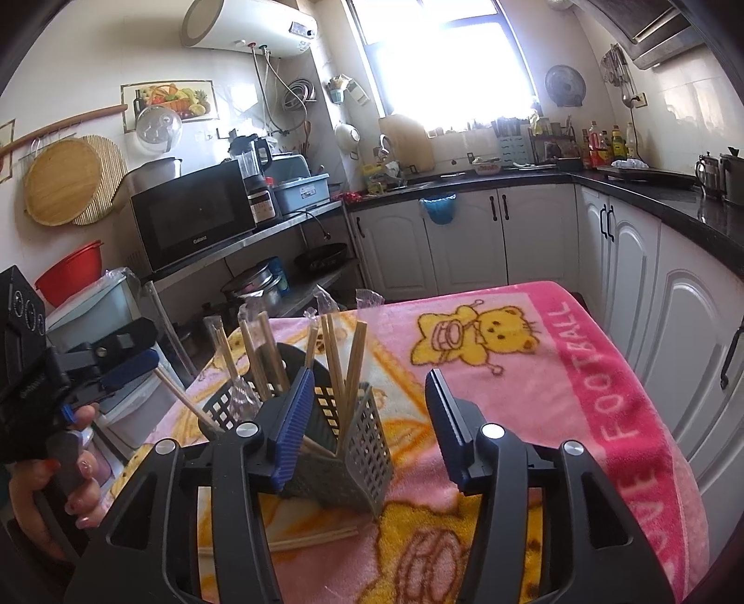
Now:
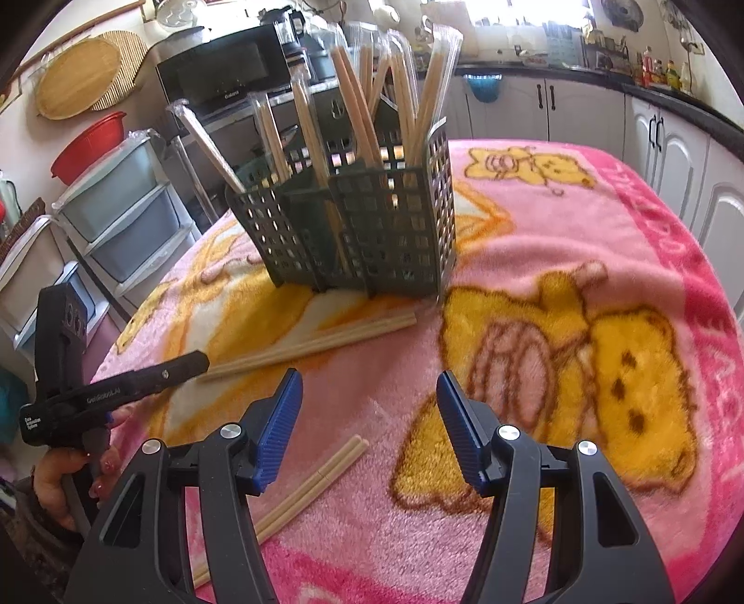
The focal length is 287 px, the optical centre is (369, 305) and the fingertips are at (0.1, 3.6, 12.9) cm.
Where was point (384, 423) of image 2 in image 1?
[338, 599]
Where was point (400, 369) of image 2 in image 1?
[347, 566]
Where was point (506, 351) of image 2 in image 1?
[425, 554]
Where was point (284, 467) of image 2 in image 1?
out of view
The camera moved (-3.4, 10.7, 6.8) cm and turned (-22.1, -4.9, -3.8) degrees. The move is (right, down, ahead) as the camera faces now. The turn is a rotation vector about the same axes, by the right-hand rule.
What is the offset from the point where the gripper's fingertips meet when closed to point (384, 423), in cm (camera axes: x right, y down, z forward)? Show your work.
Same point in image 1: (338, 599)
Lens distortion: too large to triangulate
Depth by eye ≈ 15.6 cm
Right of the camera ≈ 0.9 cm
Down from the camera ≈ 6.8 cm
From the fingertips = (right, down, depth) - fingertips = (0.9, 6.8, 15.6) - (0.1, 3.6, 12.9) = (0.8, 3.2, 2.7) cm
Is that point where the fingertips would close? no
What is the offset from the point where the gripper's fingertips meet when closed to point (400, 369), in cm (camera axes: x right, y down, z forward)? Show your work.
Same point in image 1: (347, 566)
Lens distortion: too large to triangulate
Depth by eye ≈ 18.0 cm
Right of the camera = (x - centre x) × depth / focal length = (400 - 369) × 18.0 / 287 = 1.9 cm
Down from the camera = (y - centre y) × depth / focal length = (369 - 305) × 18.0 / 287 = 4.0 cm
From the fingertips = (right, down, depth) - fingertips = (1.9, 4.0, 18.0) - (0.1, 3.6, 12.9) = (1.8, 0.4, 5.1) cm
Is that point where the fingertips would close? no
